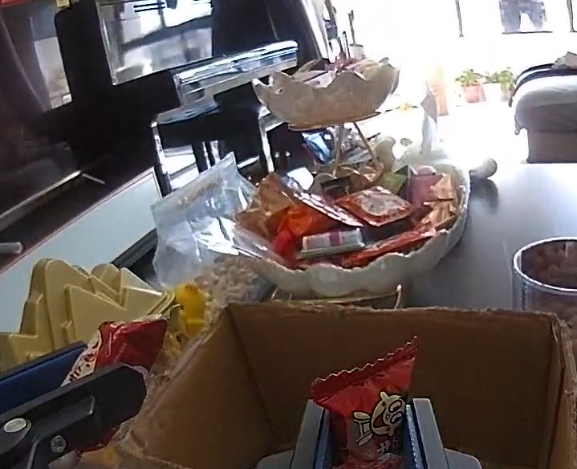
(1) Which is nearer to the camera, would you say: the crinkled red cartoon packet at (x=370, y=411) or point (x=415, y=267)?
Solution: The crinkled red cartoon packet at (x=370, y=411).
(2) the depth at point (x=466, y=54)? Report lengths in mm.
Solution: About 3645 mm.
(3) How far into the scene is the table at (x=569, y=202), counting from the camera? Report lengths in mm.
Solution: About 722 mm.
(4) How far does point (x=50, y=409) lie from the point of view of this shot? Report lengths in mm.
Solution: About 121 mm.
